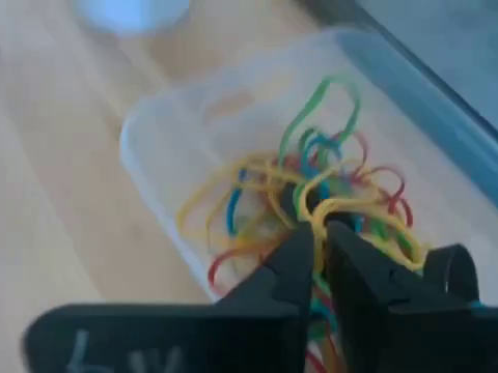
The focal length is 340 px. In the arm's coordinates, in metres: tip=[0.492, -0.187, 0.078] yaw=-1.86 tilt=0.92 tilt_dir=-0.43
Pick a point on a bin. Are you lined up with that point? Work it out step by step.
Bin: at (154, 135)
Going straight down, the gripper lands at: (277, 302)
Error right in the image ≈ -0.081 m
Error up in the image ≈ 0.097 m
Image right, in the arm's axes = (cos(yaw), sin(yaw)) = (cos(-1.86), sin(-1.86)) = (-0.285, -0.958)
Image up, in the arm's axes = (-sin(yaw), cos(yaw)) = (0.958, -0.285)
Move = error right · image right + error up · image up = -0.081 · (-0.285, -0.958) + 0.097 · (0.958, -0.285) = (0.116, 0.050) m
Target = tip + move = (0.492, -0.187) + (0.116, 0.050) = (0.608, -0.137) m
Distance to move = √(0.116² + 0.050²) = 0.126 m
Lined up (within 0.02 m)? 0.126 ≥ 0.02, so no
